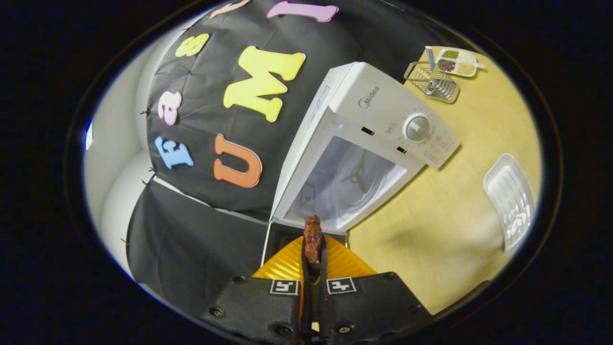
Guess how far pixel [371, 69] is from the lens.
12.1 centimetres.
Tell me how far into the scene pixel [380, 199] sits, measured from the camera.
33.6 centimetres.
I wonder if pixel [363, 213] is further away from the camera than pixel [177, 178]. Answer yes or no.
No.
